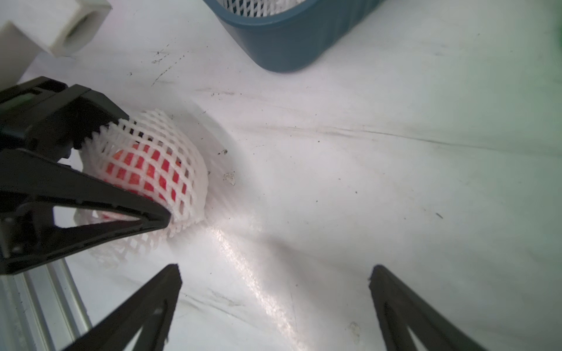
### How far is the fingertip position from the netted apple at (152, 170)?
~3.9 inches

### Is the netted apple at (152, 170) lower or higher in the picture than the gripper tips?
higher

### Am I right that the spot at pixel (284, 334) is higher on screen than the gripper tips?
no

